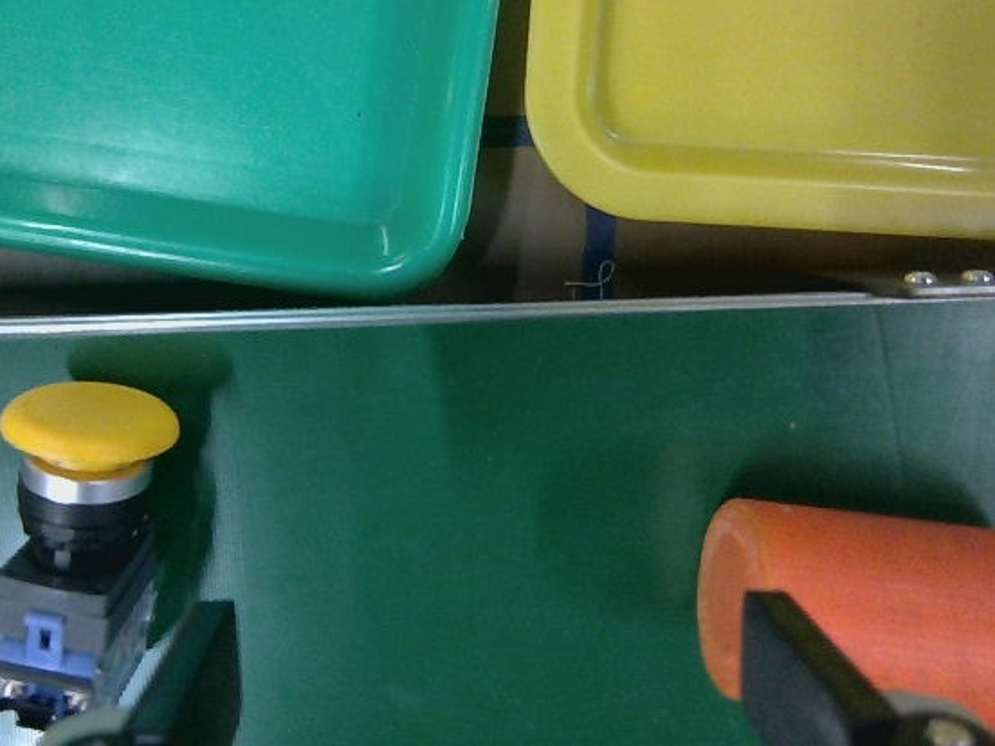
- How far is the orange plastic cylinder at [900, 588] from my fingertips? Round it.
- 0.10 m
